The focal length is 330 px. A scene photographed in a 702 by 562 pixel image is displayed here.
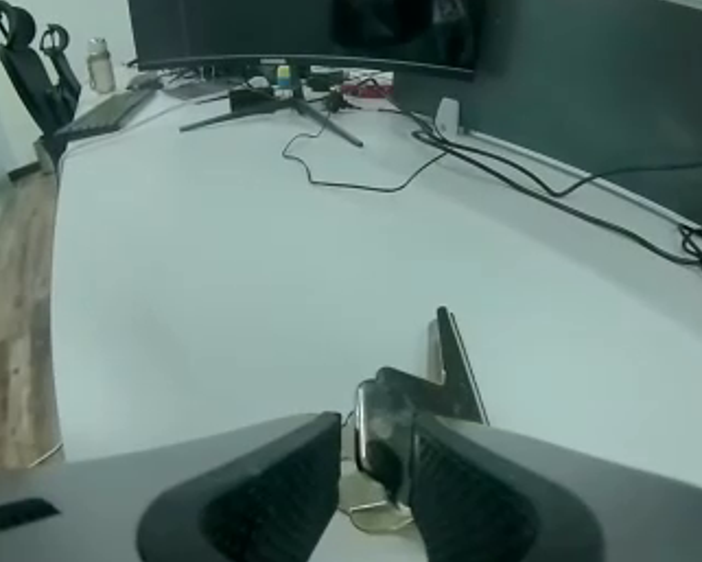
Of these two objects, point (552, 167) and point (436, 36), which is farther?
point (552, 167)

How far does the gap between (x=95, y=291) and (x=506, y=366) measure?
30.6cm

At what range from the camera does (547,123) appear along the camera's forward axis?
0.391 m

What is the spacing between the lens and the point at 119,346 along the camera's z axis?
198 millimetres

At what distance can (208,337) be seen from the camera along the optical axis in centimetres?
20.6

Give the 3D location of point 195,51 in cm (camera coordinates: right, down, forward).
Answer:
(-27.9, -39.3, 47.4)

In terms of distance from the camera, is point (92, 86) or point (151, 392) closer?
point (151, 392)

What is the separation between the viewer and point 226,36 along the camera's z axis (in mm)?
443

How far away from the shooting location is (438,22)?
1.180 feet

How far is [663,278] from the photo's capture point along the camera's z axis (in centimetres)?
23.8

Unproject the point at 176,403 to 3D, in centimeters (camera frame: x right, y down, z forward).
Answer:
(-9.8, 6.9, 17.1)

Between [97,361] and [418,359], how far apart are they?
20.6 centimetres

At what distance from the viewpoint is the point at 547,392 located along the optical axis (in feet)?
0.561

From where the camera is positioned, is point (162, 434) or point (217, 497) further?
point (162, 434)

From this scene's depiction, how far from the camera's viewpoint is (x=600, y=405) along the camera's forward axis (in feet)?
0.526

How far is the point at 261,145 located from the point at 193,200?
17.0cm

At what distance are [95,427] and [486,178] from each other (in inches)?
17.39

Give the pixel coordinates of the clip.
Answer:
(414,399)
